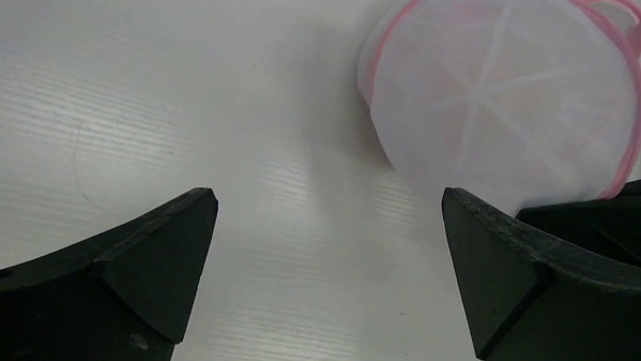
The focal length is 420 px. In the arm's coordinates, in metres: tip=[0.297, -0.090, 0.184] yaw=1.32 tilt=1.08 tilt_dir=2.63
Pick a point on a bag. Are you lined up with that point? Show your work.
Bag: pixel (504, 91)
Spot straight below the gripper: (232, 201)
Gap right in the image ≈ 0.121 m
Gap up in the image ≈ 0.060 m
Image right, in the arm's axes = (cos(yaw), sin(yaw)) = (cos(1.32), sin(1.32)) = (0.248, 0.969)
Image up, in the arm's axes = (-sin(yaw), cos(yaw)) = (-0.969, 0.248)
Move = gap right × image right + gap up × image up = 0.121 × (0.248, 0.969) + 0.060 × (-0.969, 0.248) = (-0.028, 0.132) m
Goal = tip + move = (0.297, -0.090) + (-0.028, 0.132) = (0.269, 0.042) m
Length of the move = √((-0.028)² + 0.132²) = 0.135 m
Lined up (within 0.02 m)? 0.135 ≥ 0.02, so no
